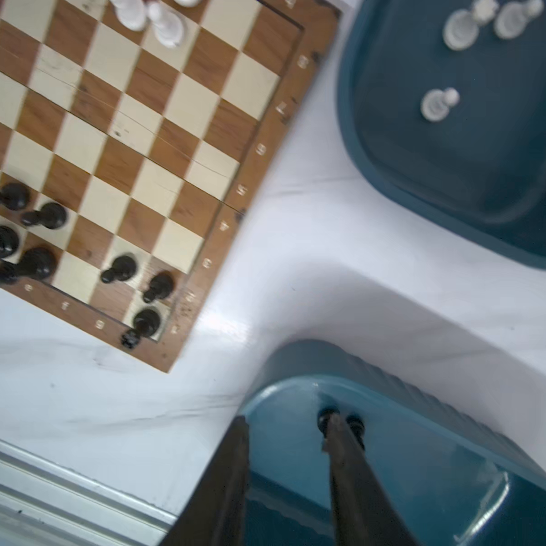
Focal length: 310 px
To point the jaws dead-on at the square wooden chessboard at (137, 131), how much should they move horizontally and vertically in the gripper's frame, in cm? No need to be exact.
left by 9 cm, then up by 7 cm

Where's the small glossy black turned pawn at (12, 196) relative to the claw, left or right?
left

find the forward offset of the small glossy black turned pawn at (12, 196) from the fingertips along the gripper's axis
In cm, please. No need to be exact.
12 cm

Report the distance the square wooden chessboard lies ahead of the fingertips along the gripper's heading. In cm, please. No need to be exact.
13 cm

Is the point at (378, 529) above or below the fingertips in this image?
below

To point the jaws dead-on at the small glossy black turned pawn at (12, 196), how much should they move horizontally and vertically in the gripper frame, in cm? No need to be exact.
left by 16 cm, then up by 4 cm

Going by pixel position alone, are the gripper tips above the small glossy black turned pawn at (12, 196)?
no

